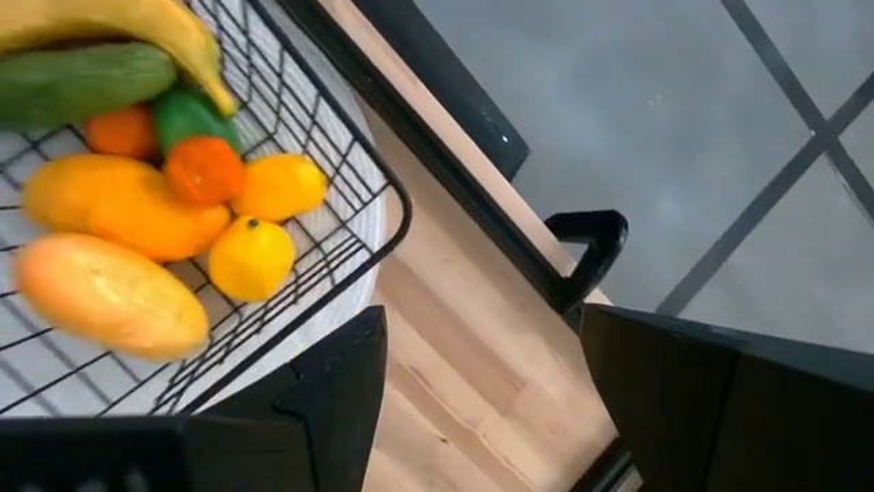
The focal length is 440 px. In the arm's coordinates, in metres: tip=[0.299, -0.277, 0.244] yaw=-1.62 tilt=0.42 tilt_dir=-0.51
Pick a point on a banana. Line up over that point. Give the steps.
Banana: at (130, 32)
Going straight down, the gripper lands at: (396, 274)
Error right in the image ~ -0.168 m
Error up in the image ~ 0.150 m
Image right, in the arm's axes = (cos(yaw), sin(yaw)) = (cos(-1.62), sin(-1.62)) = (-0.049, -0.999)
Image up, in the arm's axes = (-sin(yaw), cos(yaw)) = (0.999, -0.049)
Move = error right * image right + error up * image up = -0.168 * (-0.049, -0.999) + 0.150 * (0.999, -0.049) = (0.158, 0.160) m
Target = tip + move = (0.299, -0.277) + (0.158, 0.160) = (0.457, -0.117) m
Length of the move = sqrt(0.158**2 + 0.160**2) = 0.225 m
Already lined up (within 0.02 m)? 0.225 >= 0.02, so no
